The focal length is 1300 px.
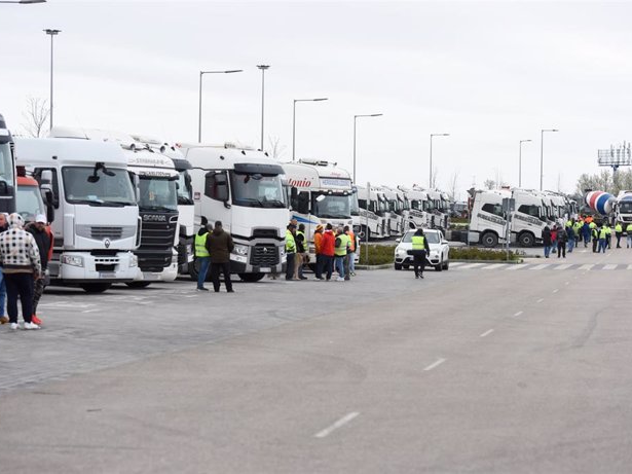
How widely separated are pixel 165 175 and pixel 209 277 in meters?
6.01

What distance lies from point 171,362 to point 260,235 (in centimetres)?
1978

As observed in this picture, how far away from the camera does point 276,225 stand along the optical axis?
3588cm

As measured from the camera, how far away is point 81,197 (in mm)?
28214

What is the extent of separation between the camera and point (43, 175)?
27.0 meters

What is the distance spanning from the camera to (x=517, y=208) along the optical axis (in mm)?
74754

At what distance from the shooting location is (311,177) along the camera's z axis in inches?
1676

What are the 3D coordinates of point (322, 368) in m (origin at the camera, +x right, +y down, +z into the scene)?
(0.07, 1.51, 14.95)

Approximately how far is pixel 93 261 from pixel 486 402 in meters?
17.5

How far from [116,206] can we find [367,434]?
19.4 metres

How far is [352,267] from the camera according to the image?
41182mm

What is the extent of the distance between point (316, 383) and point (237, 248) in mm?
21850

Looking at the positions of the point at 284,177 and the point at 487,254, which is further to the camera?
the point at 487,254

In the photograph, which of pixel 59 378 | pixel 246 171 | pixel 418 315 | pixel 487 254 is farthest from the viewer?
pixel 487 254

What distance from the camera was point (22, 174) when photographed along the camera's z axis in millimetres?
26734

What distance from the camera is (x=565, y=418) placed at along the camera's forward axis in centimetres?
1089

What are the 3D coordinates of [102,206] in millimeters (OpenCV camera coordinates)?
(-4653, -671, 28399)

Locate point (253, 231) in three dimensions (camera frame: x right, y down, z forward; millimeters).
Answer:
(-1695, -139, 35259)

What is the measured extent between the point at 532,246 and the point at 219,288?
47.3 meters

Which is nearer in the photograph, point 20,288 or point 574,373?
point 574,373

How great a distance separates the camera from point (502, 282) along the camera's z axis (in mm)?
38941

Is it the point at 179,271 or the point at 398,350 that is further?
the point at 179,271

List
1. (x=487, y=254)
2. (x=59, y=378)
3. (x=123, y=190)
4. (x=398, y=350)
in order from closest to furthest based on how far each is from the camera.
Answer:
(x=59, y=378) < (x=398, y=350) < (x=123, y=190) < (x=487, y=254)
